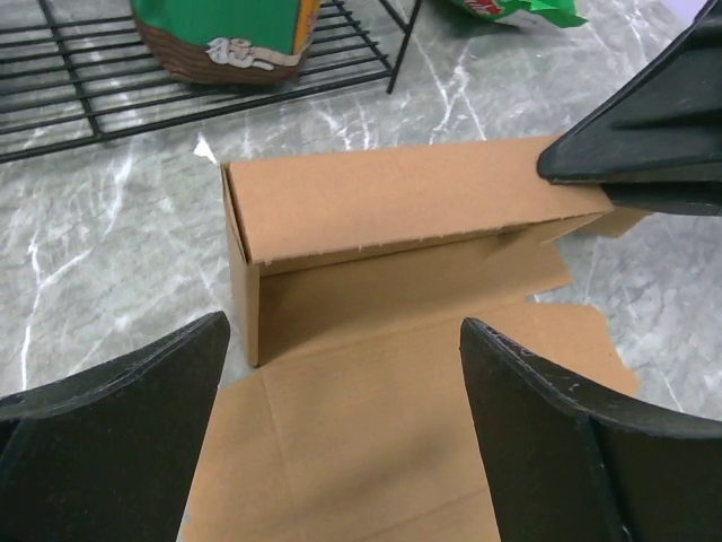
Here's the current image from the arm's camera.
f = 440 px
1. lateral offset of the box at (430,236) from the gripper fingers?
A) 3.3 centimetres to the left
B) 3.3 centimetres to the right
B
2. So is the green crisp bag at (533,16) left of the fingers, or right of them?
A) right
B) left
A
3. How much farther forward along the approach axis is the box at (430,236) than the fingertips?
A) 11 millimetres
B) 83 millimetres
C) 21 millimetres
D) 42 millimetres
D
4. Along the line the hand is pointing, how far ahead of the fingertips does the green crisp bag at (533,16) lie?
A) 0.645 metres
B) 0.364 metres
B
